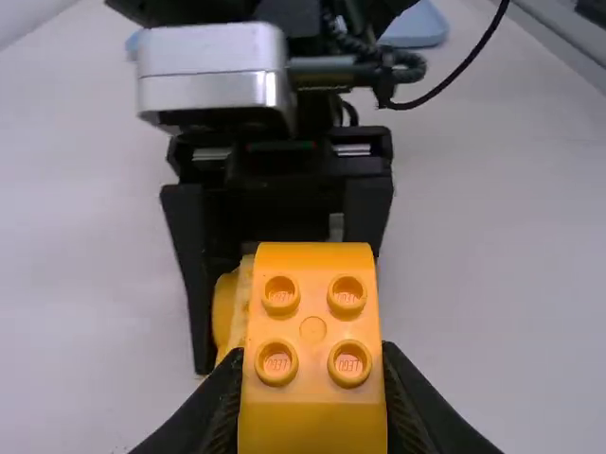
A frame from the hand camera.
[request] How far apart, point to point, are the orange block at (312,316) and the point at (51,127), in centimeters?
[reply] 36.1
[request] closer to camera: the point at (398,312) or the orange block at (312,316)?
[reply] orange block at (312,316)
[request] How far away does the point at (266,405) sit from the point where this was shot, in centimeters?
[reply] 7.9
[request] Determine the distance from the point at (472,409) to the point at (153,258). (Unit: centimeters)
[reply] 18.1
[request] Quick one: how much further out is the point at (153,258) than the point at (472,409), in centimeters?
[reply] 6.6
